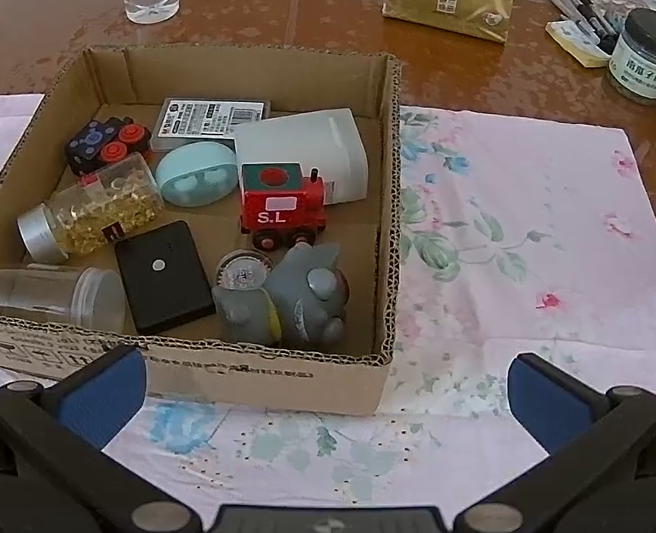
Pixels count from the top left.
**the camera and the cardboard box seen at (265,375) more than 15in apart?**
No.

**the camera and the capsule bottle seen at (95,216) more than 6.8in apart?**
Yes.

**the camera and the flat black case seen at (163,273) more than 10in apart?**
Yes.

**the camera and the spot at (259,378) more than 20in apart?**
No.

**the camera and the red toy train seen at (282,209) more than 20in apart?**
No.

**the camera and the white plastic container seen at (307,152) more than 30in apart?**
No.

